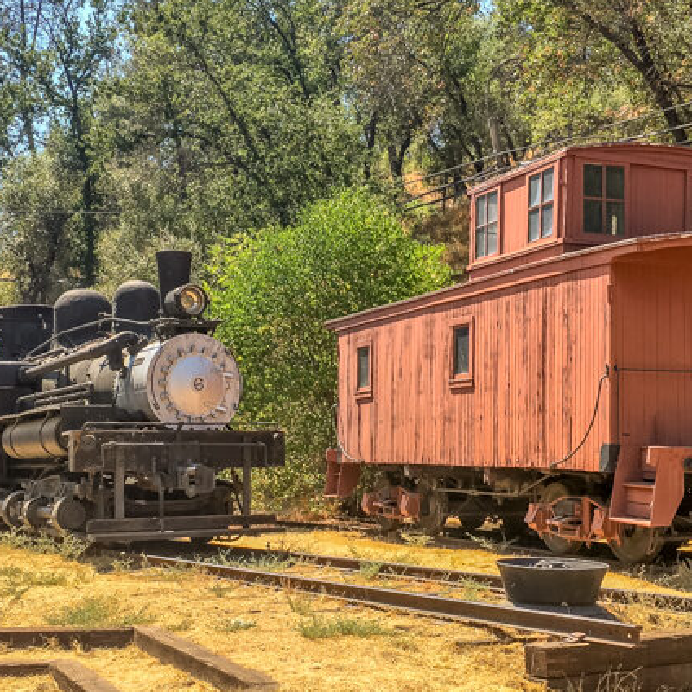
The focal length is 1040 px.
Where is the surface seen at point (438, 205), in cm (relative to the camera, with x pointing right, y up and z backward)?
(380, 572, -4266)

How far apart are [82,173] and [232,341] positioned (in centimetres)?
2647

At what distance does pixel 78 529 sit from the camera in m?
13.4

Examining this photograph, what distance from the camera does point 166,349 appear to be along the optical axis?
1367cm

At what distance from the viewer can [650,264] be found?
451 inches

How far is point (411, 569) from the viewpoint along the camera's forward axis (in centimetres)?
1011

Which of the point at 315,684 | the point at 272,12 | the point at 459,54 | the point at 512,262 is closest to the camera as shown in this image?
the point at 315,684

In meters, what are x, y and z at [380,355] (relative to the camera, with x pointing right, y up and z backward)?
(0.54, -0.16, -16.42)

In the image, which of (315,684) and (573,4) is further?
(573,4)

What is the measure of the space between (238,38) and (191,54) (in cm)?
290

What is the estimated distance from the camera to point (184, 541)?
15.1 metres

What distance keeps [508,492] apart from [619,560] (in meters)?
2.08

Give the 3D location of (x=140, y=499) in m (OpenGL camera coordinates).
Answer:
(-2.88, -2.15, -14.54)

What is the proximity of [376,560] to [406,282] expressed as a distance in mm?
10982

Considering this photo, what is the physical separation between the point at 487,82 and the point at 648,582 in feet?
86.0

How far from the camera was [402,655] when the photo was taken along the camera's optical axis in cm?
661

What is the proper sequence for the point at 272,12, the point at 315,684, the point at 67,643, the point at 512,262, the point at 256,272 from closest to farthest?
1. the point at 315,684
2. the point at 67,643
3. the point at 512,262
4. the point at 256,272
5. the point at 272,12

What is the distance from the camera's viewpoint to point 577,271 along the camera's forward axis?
1181cm

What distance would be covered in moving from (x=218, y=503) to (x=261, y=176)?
2261cm

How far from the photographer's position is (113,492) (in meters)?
13.7

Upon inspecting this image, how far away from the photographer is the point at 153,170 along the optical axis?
136 feet

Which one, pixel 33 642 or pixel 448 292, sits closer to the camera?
pixel 33 642
